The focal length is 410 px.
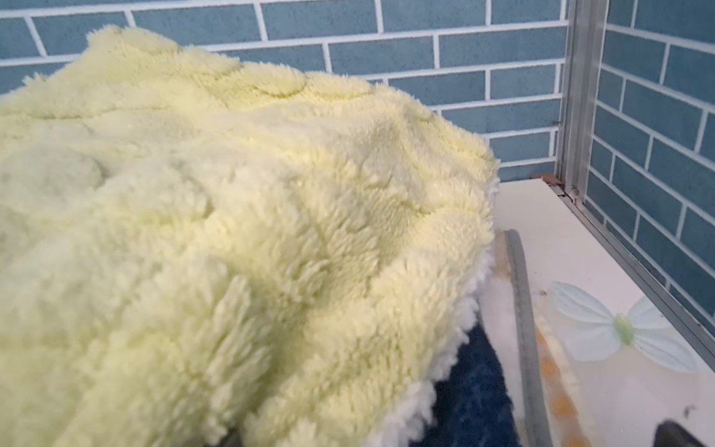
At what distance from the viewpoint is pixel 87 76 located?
23.4 centimetres

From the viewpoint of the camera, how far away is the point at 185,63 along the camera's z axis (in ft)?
0.775

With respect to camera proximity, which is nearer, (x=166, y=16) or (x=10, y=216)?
(x=10, y=216)

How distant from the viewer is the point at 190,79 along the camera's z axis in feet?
0.768

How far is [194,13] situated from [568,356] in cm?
46.9

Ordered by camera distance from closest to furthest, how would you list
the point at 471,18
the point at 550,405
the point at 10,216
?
1. the point at 10,216
2. the point at 550,405
3. the point at 471,18

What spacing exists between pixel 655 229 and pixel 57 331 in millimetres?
469

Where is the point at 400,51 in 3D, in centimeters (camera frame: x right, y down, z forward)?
(5.4, -18.6, 46.9)

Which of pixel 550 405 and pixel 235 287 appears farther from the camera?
pixel 550 405

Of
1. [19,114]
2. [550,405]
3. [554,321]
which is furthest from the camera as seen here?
[554,321]

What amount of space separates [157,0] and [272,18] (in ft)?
0.362

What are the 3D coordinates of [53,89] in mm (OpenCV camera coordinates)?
(-140, -60, 226)

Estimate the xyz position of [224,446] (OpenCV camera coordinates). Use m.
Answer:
(-0.027, 0.044, 0.096)

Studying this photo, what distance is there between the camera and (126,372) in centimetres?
9.0

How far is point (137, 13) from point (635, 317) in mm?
541

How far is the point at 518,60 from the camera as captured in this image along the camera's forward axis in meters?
0.471

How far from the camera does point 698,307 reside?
1.096 feet

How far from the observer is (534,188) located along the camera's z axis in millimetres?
484

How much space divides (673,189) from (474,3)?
11.12 inches

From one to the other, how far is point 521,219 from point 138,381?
1.336ft

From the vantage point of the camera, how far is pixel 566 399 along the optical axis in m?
0.248

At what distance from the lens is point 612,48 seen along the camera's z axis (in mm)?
408

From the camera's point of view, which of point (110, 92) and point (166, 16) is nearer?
point (110, 92)
